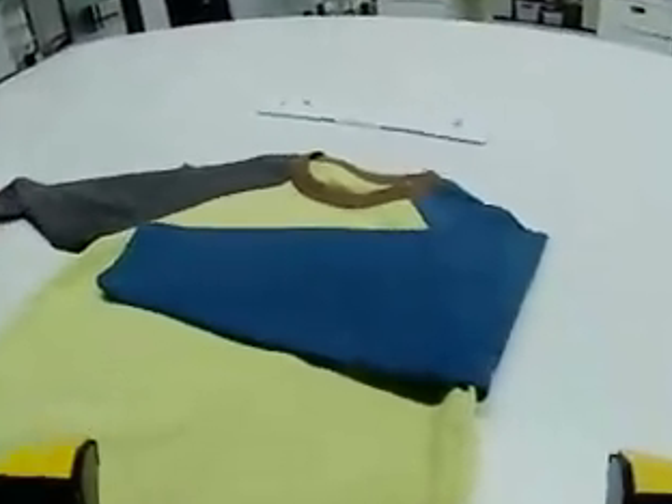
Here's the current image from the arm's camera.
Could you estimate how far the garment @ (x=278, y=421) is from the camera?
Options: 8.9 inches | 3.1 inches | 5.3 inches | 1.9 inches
8.9 inches
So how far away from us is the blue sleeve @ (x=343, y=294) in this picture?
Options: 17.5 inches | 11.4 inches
11.4 inches
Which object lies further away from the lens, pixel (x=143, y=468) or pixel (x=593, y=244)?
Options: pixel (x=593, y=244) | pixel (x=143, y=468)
pixel (x=593, y=244)
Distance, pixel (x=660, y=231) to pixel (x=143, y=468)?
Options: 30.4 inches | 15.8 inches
15.8 inches
